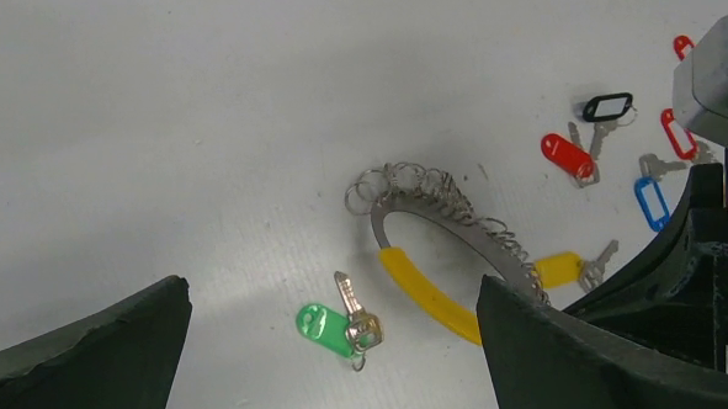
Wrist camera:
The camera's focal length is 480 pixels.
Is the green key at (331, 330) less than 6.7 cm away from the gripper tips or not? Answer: No.
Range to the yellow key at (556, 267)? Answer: About 36 cm from the camera.
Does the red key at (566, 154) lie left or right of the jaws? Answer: Should be right.
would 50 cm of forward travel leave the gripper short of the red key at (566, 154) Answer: No.
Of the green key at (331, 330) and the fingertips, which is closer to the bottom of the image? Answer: The green key at (331, 330) is nearer the bottom of the image than the fingertips.
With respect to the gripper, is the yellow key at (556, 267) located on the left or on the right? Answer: Confirmed: right.
